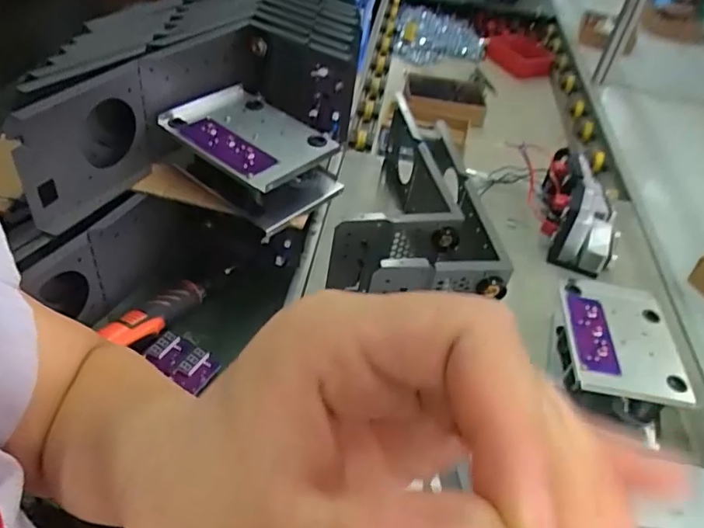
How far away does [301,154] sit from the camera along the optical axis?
2.504 feet

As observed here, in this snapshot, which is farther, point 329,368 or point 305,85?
point 305,85

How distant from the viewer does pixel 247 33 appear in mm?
916

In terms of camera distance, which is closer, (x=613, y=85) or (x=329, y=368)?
(x=329, y=368)

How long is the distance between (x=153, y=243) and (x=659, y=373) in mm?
715

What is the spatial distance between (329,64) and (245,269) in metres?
0.327

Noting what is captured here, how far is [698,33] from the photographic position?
2060 mm

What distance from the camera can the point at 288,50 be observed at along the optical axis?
2.784ft

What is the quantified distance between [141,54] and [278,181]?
25.8 centimetres

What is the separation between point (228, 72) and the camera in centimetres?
85.8

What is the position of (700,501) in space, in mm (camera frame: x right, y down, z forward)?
(412, 281, 666)

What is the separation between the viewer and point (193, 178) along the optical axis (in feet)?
2.538

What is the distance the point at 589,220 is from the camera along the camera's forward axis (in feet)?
3.008

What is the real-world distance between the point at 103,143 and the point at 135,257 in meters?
0.160

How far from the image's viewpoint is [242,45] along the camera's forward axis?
90.2cm

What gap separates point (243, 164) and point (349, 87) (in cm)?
20.0

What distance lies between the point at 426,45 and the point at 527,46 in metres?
0.316

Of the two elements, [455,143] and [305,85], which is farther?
[455,143]

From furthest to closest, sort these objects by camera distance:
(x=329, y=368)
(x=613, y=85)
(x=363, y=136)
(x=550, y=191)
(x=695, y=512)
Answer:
(x=613, y=85) → (x=363, y=136) → (x=550, y=191) → (x=695, y=512) → (x=329, y=368)

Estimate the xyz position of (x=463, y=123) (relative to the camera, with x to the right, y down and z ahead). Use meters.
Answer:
(0.277, -0.350, 1.398)

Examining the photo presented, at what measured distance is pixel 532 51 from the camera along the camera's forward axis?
68.06 inches

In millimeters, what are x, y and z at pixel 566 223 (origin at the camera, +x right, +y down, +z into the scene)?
(349, -66, 916)

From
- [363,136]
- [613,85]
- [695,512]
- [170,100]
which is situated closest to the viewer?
[695,512]
